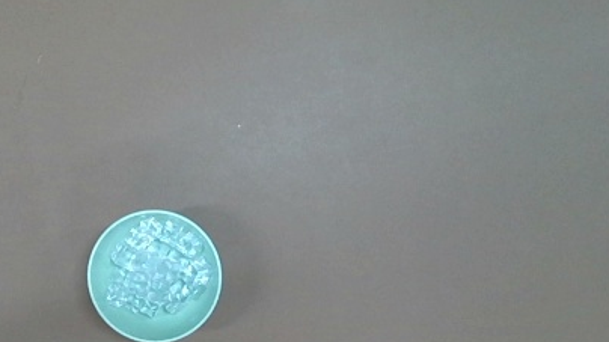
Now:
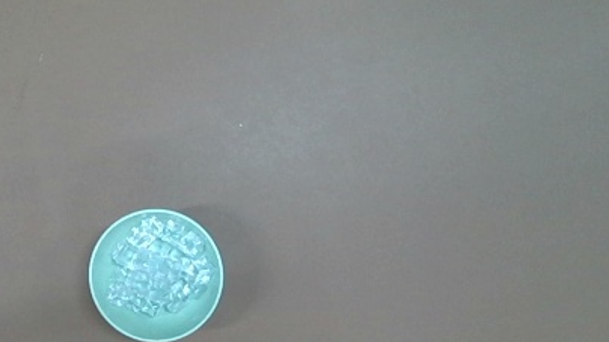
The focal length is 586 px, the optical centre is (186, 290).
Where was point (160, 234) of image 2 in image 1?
[159, 235]
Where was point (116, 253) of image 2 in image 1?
[115, 254]
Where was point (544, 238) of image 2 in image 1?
[543, 238]
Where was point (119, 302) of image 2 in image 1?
[118, 302]
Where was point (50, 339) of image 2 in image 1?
[49, 340]
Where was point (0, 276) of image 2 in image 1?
out of view
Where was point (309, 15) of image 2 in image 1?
[307, 16]
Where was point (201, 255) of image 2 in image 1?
[199, 256]
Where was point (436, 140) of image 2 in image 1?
[434, 141]
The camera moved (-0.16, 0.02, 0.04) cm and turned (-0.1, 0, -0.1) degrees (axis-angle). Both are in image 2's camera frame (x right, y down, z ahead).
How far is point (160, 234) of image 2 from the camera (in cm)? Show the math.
Match in image 1: (159, 235)
Lens distortion: small
With the camera's turn undone = (159, 235) rotated by (0.1, 0, 0.1) degrees = (159, 234)
Parallax in x = 159 − 160 = -1 px, too small to triangulate
Depth by eye ≈ 59.7 cm
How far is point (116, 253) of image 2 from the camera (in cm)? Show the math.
Match in image 1: (115, 254)
Lens distortion: small
With the camera's turn undone = (115, 254) rotated by (0.1, 0, 0.1) degrees = (115, 253)
Parallax in x = 115 − 116 = -1 px, too small to triangulate
Depth by eye ≈ 60.4 cm
